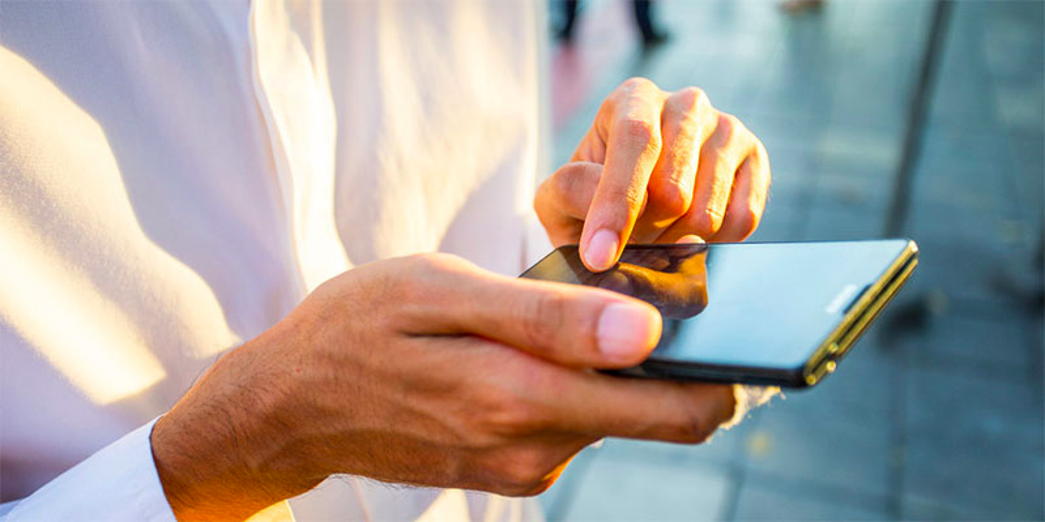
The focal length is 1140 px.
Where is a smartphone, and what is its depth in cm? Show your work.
Position in the image: (751, 302)
Opposite edges: (528, 278), (900, 286)
Size in the image = √((900 − 528)² + (286 − 278)²) = 372 px
True size ≈ 13.5 cm
Depth = focal length × true size / size in the image = 1140 × 13.5 / 372 = 41.4 cm
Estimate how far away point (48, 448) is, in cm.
43.6
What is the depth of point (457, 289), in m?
0.38
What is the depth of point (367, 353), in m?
0.39
